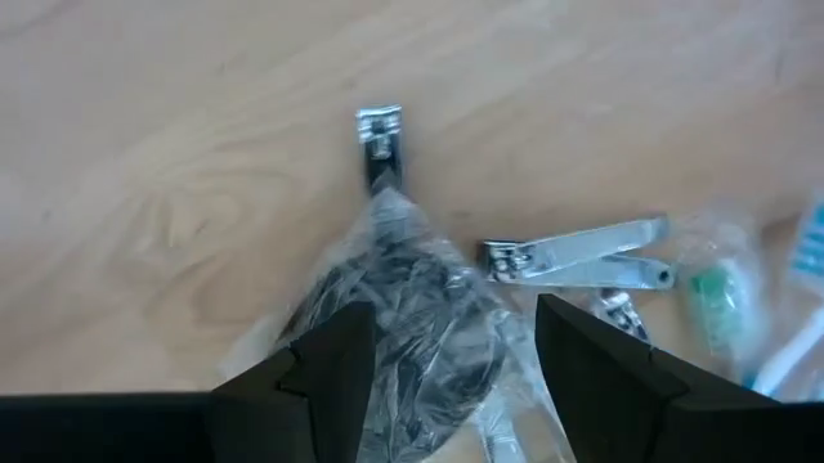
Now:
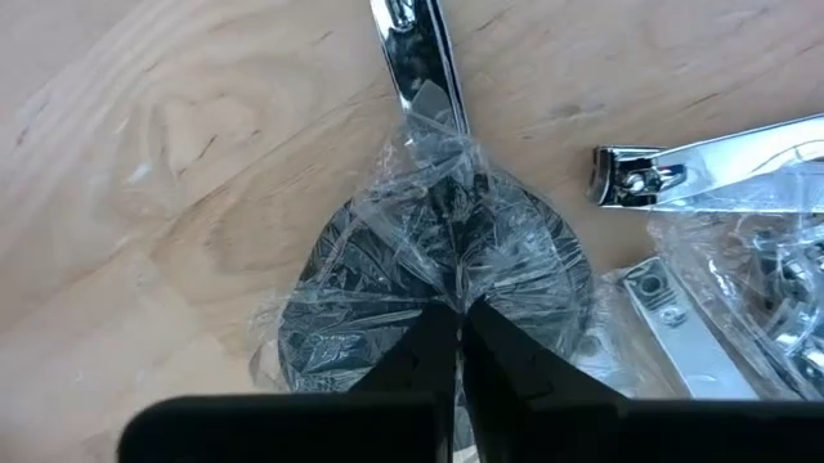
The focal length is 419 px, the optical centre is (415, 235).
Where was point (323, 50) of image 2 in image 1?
[296, 167]
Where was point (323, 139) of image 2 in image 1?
[291, 226]
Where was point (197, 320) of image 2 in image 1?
[174, 363]
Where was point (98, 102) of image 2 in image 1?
[120, 190]
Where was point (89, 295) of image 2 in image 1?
[81, 341]
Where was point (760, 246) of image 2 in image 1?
[588, 309]
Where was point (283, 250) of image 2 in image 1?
[253, 306]
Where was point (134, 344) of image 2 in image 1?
[114, 384]
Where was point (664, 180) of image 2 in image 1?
[521, 264]
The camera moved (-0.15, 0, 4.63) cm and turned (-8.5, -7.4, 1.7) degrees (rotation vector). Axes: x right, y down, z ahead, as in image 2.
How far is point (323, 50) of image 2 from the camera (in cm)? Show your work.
Match in image 1: (296, 167)
Lens distortion: small
With the camera's turn undone = (296, 167) rotated by (8.5, 7.4, -1.7) degrees = (347, 107)
Disparity in y = 107 - 50 = 57 px
Pixels from centre = 107 - 235 = -128 px
Depth = (focal length * move down - pixels from centre * move ahead) / disparity = (419 * 0 - (-128) * 4.63) / 57 = (0 - (-592.64)) / 57 = 592.64 / 57 = 10.4 cm
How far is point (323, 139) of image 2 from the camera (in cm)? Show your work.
Match in image 1: (291, 226)
Lens distortion: small
With the camera's turn undone = (291, 226) rotated by (8.5, 7.4, -1.7) degrees = (346, 167)
Disparity in y = 167 - 139 = 28 px
Pixels from centre = 167 - 235 = -68 px
Depth = (focal length * move down - pixels from centre * move ahead) / disparity = (419 * 0 - (-68) * 4.63) / 28 = (0 - (-314.84)) / 28 = 314.84 / 28 = 11.2 cm
